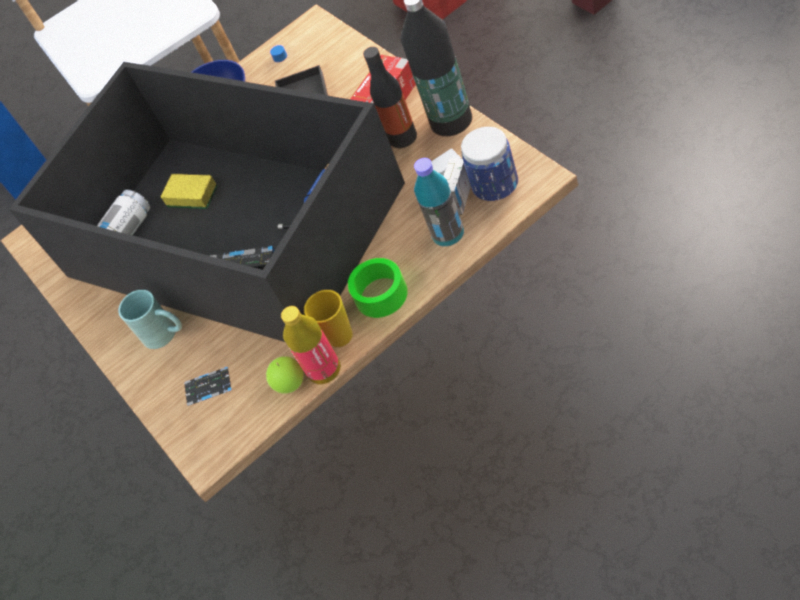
The sponge near (x=189, y=191) is at a depth of 2.18 m.
The spot at pixel (x=180, y=59) is more remote from the camera than the bottle near (x=310, y=346) by 1.77 m.
The spot at pixel (x=89, y=465) lies at roughly 2.68 m from the camera.
The camera is separated from the box near (x=458, y=182) by 1.96 m.
The distance from the camera to the spot at pixel (x=233, y=227) is 2.13 m.
